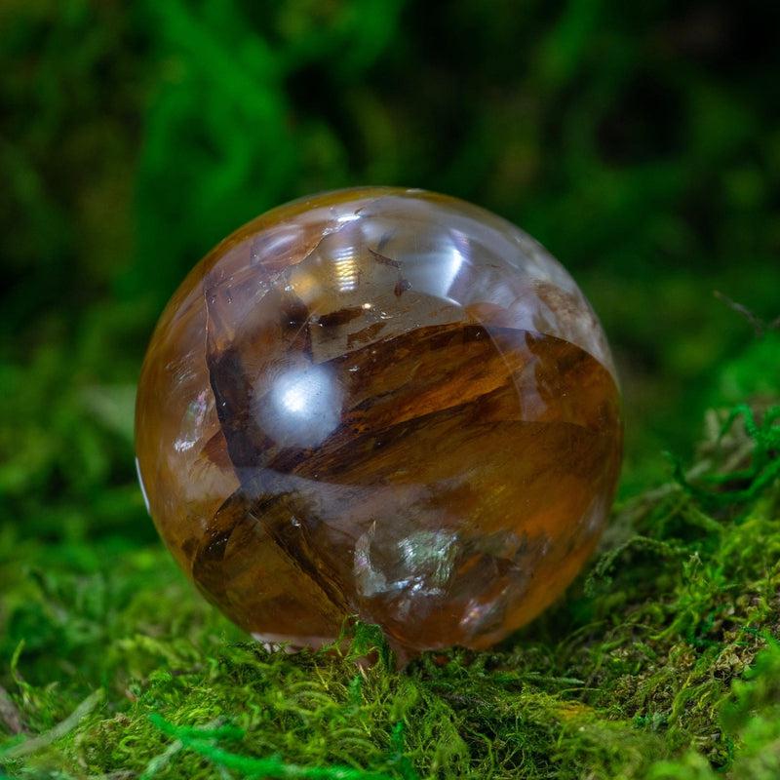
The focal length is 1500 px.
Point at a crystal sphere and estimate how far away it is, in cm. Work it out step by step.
Pixel: (381, 422)
Opposite edges: (139, 399), (619, 446)
Apparent size = √((619 − 139)² + (446 − 399)²) = 482 px
True size ≈ 6.0 cm
Distance = focal length × true size ÷ apparent size = 1500 × 6.0 ÷ 482 = 18.7 cm
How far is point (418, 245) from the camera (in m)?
0.190
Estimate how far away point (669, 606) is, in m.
0.201
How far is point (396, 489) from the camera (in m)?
0.182
